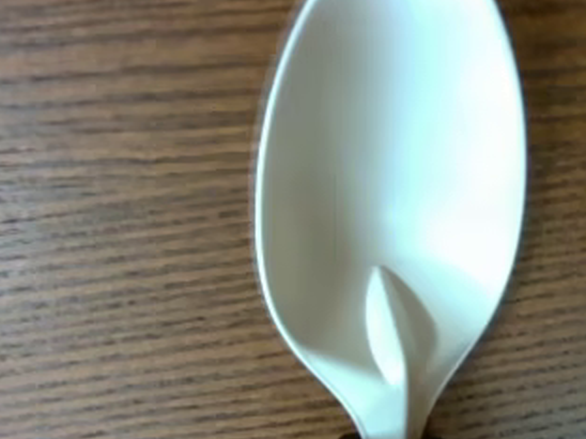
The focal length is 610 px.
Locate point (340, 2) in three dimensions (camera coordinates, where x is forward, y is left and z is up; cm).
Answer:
(8.5, -0.7, 3.0)

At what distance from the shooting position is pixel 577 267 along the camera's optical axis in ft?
0.29

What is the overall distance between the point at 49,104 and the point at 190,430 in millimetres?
54

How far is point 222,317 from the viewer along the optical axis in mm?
97

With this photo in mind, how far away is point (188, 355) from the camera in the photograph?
0.10m

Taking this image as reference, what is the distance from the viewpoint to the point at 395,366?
90mm

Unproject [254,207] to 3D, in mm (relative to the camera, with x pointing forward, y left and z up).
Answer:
(94, 5, 2)

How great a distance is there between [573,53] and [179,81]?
58 millimetres

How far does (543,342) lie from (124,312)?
0.07m

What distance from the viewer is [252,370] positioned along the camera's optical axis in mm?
97

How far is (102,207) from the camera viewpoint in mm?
97

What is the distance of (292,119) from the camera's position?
90 millimetres

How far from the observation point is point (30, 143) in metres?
0.10

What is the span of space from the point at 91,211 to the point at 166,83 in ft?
0.07

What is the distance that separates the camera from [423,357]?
9.0 cm

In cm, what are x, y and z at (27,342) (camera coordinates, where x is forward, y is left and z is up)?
(10.2, 4.1, -1.9)

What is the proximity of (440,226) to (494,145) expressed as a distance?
0.56 inches

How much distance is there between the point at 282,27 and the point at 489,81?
3.1cm
